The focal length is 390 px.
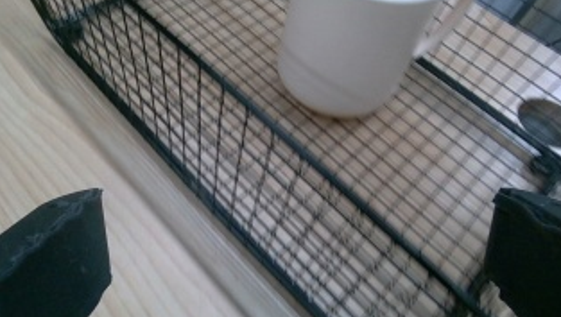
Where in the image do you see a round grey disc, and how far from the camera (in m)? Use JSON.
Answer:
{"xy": [551, 122], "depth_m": 0.293}

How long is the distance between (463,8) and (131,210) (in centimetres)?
22.8

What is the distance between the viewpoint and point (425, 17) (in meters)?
0.213

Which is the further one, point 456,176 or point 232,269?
point 456,176

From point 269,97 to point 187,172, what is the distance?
84mm

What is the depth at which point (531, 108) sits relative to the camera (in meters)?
0.299

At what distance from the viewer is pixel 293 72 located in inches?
9.95

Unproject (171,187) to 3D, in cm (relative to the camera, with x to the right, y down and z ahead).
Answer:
(-6.5, 1.7, 22.7)

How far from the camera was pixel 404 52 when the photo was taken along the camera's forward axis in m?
0.227

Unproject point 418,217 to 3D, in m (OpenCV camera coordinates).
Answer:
(0.083, 0.036, 0.237)

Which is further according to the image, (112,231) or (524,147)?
(524,147)

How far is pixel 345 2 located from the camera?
202 mm

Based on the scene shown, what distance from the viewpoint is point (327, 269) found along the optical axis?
209mm

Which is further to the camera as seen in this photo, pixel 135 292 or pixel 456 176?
pixel 456 176

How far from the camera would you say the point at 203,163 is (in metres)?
0.235

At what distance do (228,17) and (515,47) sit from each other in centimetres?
23.6

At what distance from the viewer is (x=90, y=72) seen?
0.848ft

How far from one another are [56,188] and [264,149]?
124 mm
